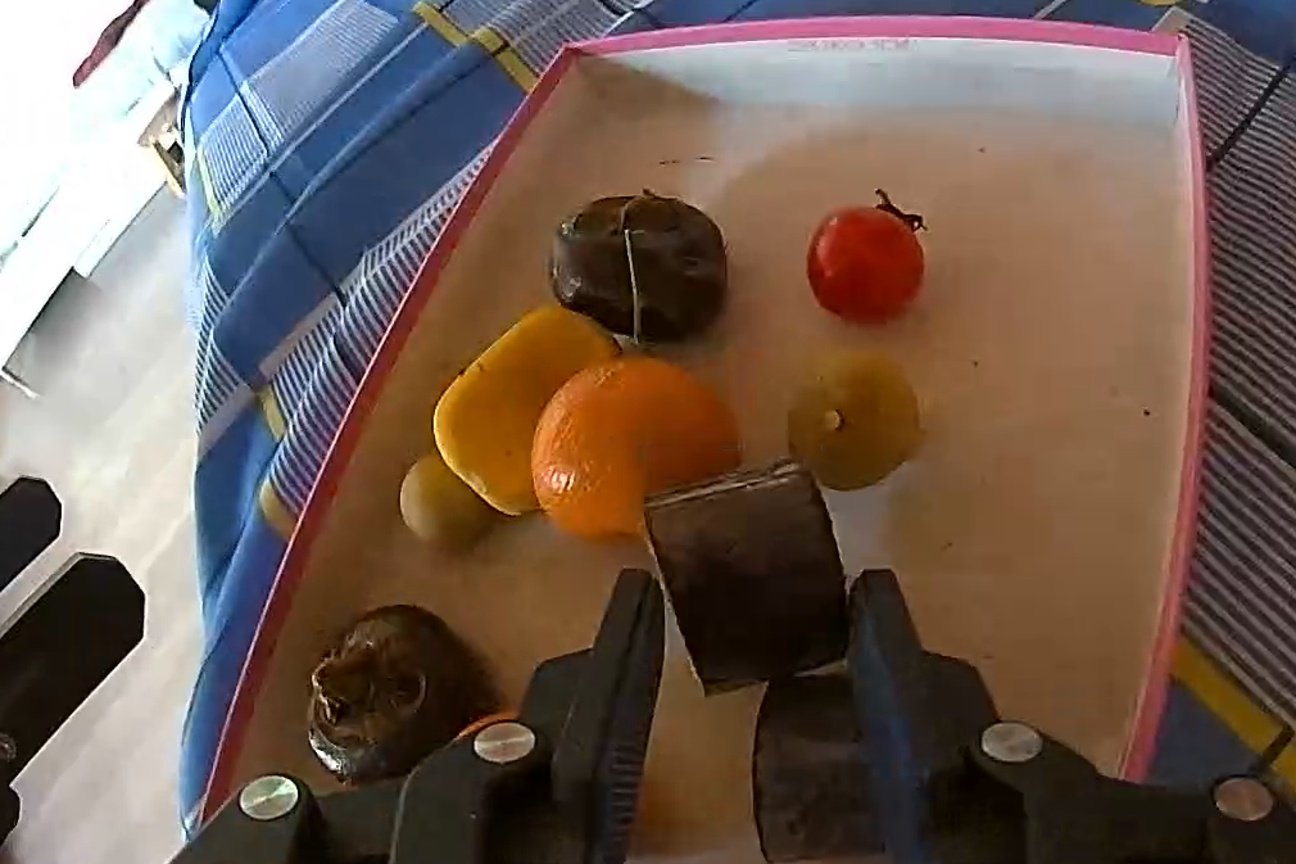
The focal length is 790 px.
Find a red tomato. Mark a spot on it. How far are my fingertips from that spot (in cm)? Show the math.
Where the fingertips would meet: at (758, 599), depth ≈ 12.9 cm
Red tomato: at (865, 263), depth ≈ 16.5 cm
Ahead = object depth - fingertip depth = 16.5 - 12.9 = 3.6 cm
Right of the fingertips ≈ 2.3 cm
Down from the fingertips ≈ -6.2 cm
Straight-line distance = sqrt(ahead^2 + right^2 + down^2) = sqrt(3.6^2 + 2.3^2 + (-6.2)^2) = 7.5 cm
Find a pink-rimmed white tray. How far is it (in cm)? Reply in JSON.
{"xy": [1187, 211], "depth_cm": 14.2}
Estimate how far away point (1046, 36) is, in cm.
17.0
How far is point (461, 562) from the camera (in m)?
0.184
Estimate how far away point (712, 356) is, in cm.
18.8
